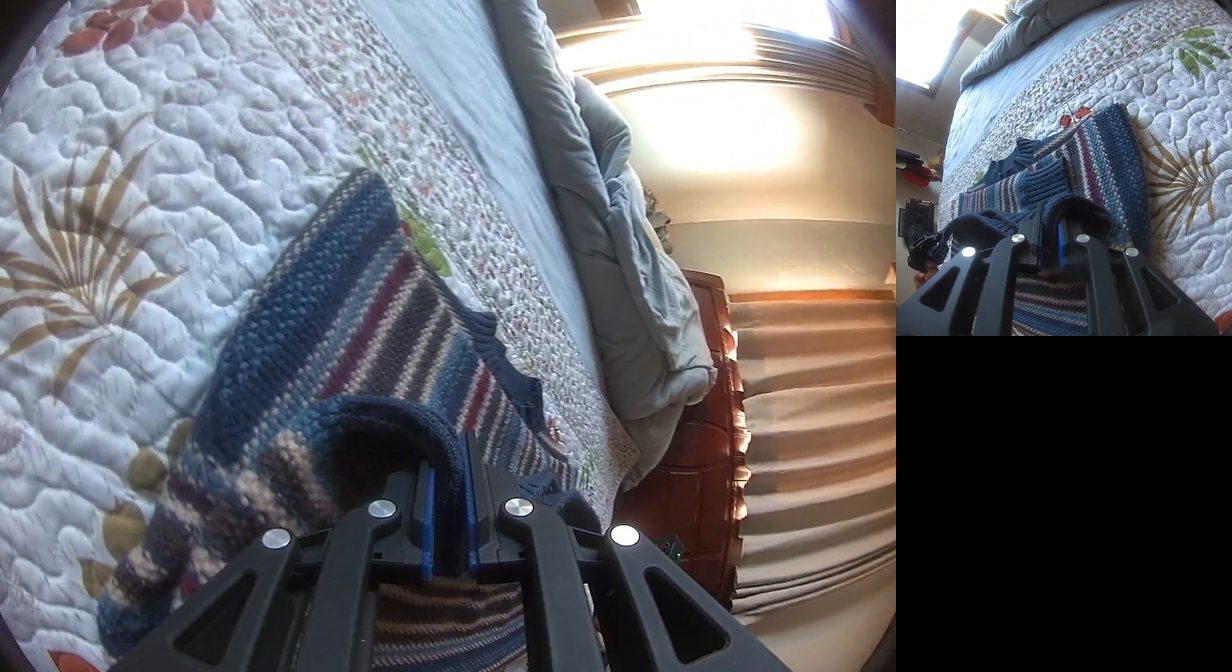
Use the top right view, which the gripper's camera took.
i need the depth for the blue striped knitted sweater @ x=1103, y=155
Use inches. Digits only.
5.8

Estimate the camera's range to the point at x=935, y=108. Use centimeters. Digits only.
161.6

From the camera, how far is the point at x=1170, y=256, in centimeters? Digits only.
10.2

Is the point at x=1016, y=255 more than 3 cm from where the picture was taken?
Yes

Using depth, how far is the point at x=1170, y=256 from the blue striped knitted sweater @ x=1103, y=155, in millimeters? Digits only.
117

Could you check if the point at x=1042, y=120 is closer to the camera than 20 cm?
No

